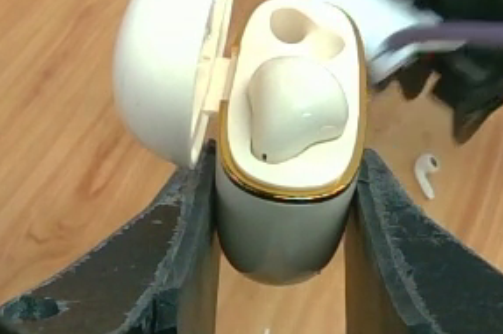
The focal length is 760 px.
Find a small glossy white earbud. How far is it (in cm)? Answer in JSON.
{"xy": [298, 98], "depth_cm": 10.9}
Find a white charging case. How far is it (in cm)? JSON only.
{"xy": [184, 74], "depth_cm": 10.2}
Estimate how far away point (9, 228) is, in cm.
48.3
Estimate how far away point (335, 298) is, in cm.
8.0
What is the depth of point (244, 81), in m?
0.116
